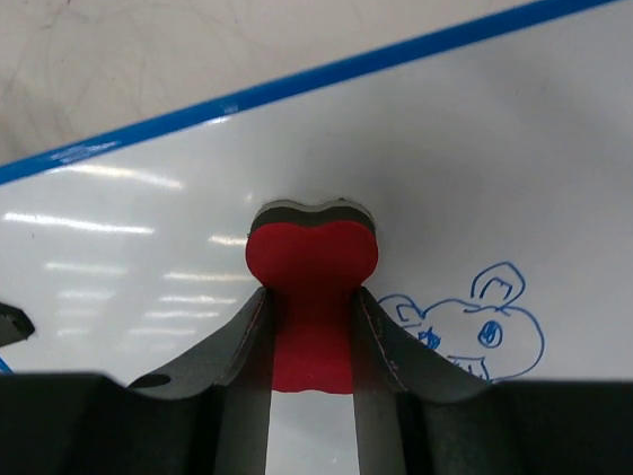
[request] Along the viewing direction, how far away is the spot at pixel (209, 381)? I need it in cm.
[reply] The depth is 7.2 centimeters.
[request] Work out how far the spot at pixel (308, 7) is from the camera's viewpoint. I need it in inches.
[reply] It's 11.3 inches away.
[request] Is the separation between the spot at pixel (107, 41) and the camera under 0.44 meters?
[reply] yes
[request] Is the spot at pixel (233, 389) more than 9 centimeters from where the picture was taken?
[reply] no
